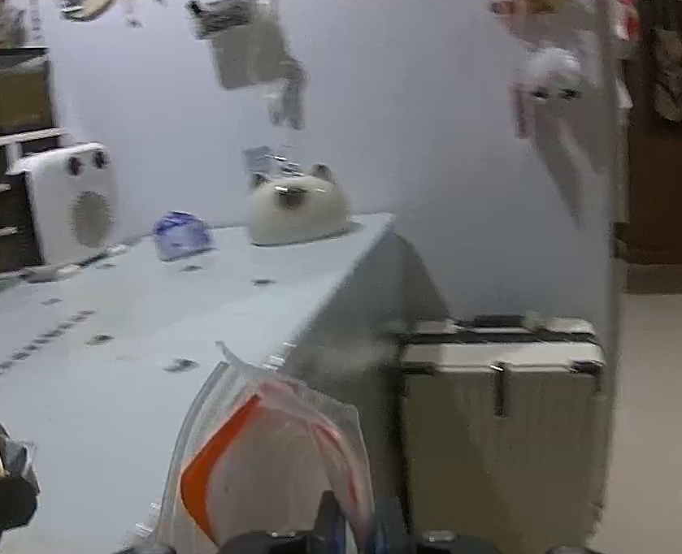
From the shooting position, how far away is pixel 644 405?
169.7 cm

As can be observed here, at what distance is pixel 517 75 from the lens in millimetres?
1019

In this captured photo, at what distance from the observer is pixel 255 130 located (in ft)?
3.88

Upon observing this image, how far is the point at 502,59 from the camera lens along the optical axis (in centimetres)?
101.7

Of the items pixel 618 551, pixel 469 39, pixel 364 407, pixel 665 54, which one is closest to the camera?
pixel 364 407

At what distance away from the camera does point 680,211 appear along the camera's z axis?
281.0cm

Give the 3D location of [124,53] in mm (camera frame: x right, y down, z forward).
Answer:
(-468, -499, 1203)

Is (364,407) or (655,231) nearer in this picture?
(364,407)

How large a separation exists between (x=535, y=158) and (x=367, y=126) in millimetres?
316

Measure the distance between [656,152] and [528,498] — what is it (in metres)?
2.45

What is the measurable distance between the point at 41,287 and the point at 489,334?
817 mm

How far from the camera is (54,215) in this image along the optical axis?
1023 millimetres

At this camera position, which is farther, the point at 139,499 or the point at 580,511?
the point at 580,511

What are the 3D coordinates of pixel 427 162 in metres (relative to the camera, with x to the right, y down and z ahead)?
(0.159, -0.214, 1.110)

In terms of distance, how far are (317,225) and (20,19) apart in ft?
3.16

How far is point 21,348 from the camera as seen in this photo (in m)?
0.68

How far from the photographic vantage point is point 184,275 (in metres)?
0.90

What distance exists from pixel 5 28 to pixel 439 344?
1.21 m

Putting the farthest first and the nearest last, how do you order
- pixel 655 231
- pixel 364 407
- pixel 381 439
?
pixel 655 231 → pixel 381 439 → pixel 364 407

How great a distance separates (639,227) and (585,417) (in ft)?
7.73

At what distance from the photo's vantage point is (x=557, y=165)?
1.04m

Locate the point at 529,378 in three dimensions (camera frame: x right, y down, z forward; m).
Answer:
(0.301, 0.157, 0.926)

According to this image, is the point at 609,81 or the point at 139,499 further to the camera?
the point at 609,81
